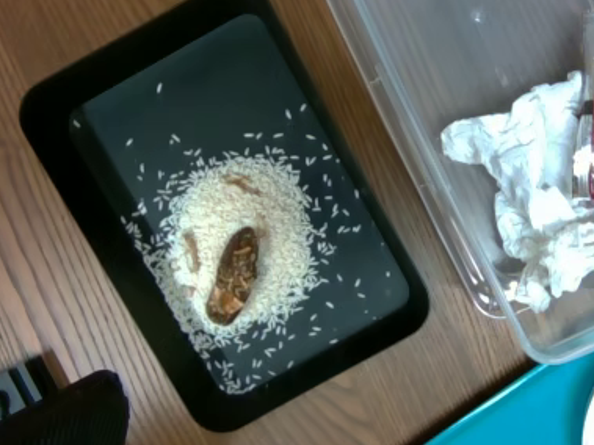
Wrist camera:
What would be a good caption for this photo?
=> A black tray holding a pile of white rice-like grains and a dark brown oblong object sits on a wooden table.
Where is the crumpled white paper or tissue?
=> It is inside the clear plastic container.
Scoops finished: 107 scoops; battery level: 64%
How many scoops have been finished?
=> 107 scoops
How far into the scene is the point at (535, 188), counting from the camera?
=> Depth: 31.7 cm.
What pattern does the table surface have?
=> Brown wood grain
